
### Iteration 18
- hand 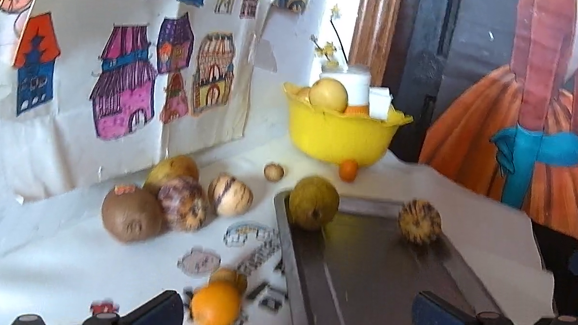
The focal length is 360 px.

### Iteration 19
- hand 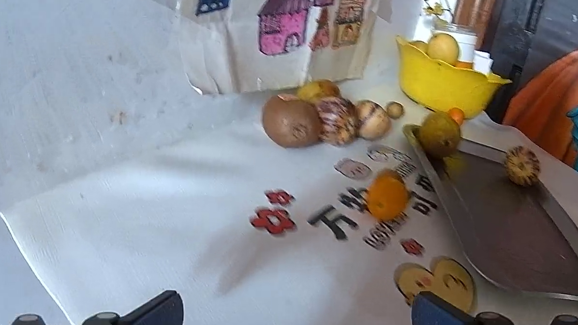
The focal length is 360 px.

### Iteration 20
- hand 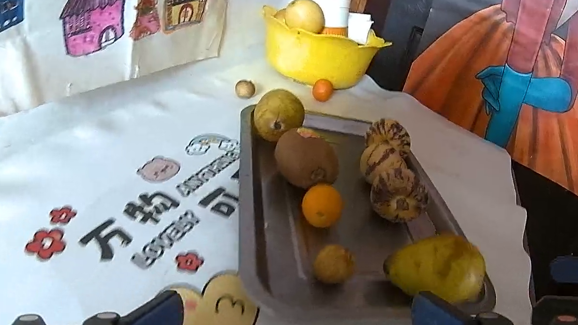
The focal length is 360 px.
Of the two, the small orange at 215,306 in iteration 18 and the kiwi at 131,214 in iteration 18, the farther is the kiwi.
